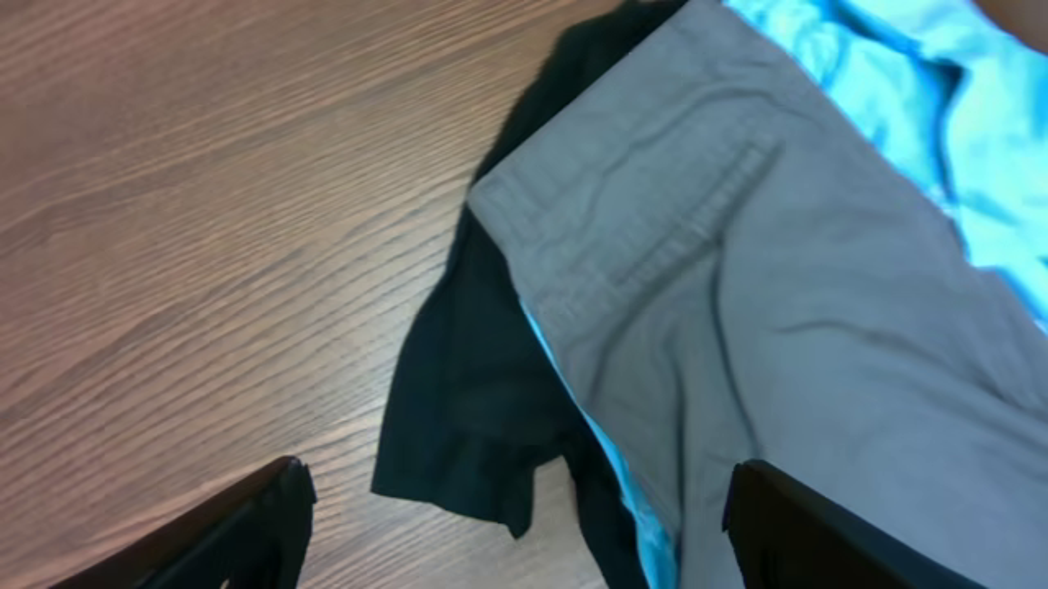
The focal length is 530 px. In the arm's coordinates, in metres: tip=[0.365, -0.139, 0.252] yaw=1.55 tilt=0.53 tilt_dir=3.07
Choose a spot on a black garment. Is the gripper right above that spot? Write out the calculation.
Black garment: pixel (477, 393)
Going straight down, the gripper lands at: (510, 386)
Error right in the image ≈ -0.020 m
Error up in the image ≈ -0.004 m
Image right, in the arm's axes = (cos(yaw), sin(yaw)) = (cos(1.55), sin(1.55)) = (0.021, 1.000)
Image up, in the arm's axes = (-sin(yaw), cos(yaw)) = (-1.000, 0.021)
Move = error right * image right + error up * image up = -0.020 * (0.021, 1.000) + (-0.004) * (-1.000, 0.021) = (0.004, -0.020) m
Target = tip + move = (0.365, -0.139) + (0.004, -0.020) = (0.369, -0.159) m
Length of the move = sqrt(0.004^2 + (-0.020)^2) = 0.02040 m
Lined up (within 0.02 m)? 0.02040 >= 0.02, so no
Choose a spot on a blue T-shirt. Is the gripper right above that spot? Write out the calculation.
Blue T-shirt: pixel (885, 82)
Going straight down, the gripper lands at: (510, 386)
Error right in the image ≈ 0.238 m
Error up in the image ≈ 0.195 m
Image right, in the arm's axes = (cos(yaw), sin(yaw)) = (cos(1.55), sin(1.55)) = (0.021, 1.000)
Image up, in the arm's axes = (-sin(yaw), cos(yaw)) = (-1.000, 0.021)
Move = error right * image right + error up * image up = 0.238 * (0.021, 1.000) + 0.195 * (-1.000, 0.021) = (-0.190, 0.242) m
Target = tip + move = (0.365, -0.139) + (-0.190, 0.242) = (0.175, 0.103) m
Length of the move = sqrt((-0.190)^2 + 0.242^2) = 0.308 m
Lined up (within 0.02 m)? 0.308 >= 0.02, so no
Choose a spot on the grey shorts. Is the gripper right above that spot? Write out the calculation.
Grey shorts: pixel (786, 295)
Going straight down, the gripper lands at: (510, 386)
Error right in the image ≈ 0.168 m
Error up in the image ≈ 0.058 m
Image right, in the arm's axes = (cos(yaw), sin(yaw)) = (cos(1.55), sin(1.55)) = (0.021, 1.000)
Image up, in the arm's axes = (-sin(yaw), cos(yaw)) = (-1.000, 0.021)
Move = error right * image right + error up * image up = 0.168 * (0.021, 1.000) + 0.058 * (-1.000, 0.021) = (-0.054, 0.169) m
Target = tip + move = (0.365, -0.139) + (-0.054, 0.169) = (0.311, 0.030) m
Length of the move = sqrt((-0.054)^2 + 0.169^2) = 0.177 m
Lined up (within 0.02 m)? 0.177 >= 0.02, so no
